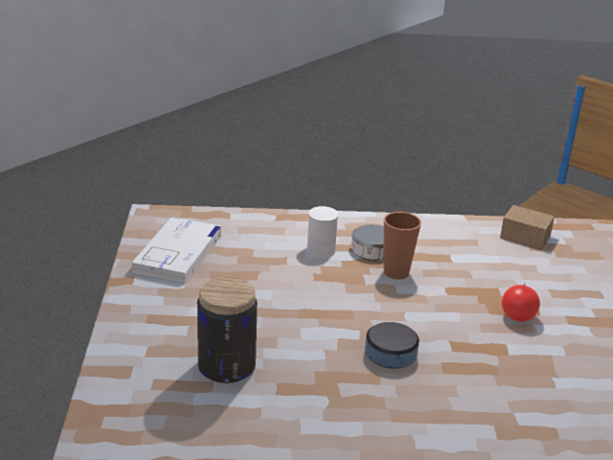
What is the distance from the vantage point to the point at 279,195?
3.934m

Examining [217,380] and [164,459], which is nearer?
[164,459]

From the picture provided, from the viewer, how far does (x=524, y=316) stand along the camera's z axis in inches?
59.22

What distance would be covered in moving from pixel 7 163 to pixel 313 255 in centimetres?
271.8

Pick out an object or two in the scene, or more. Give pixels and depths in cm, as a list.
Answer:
- box [176, 250]: 163.3 cm
- cylinder [322, 232]: 165.4 cm

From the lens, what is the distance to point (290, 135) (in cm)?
451.3

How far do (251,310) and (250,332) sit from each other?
35 millimetres

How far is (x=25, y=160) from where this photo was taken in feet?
13.393

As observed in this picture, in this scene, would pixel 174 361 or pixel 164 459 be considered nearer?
pixel 164 459

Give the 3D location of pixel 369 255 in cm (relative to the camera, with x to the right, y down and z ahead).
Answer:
(11.8, 4.8, 167.4)

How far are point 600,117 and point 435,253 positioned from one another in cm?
149.4

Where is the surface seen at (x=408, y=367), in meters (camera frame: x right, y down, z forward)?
(0.161, 0.217, 1.407)

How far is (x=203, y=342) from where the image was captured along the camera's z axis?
132.4 cm

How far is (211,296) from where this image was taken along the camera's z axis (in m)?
1.301

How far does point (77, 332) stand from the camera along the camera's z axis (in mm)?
3002

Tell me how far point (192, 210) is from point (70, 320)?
1411 millimetres

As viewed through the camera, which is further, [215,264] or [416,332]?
[215,264]

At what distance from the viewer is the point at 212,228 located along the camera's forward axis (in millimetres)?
1710
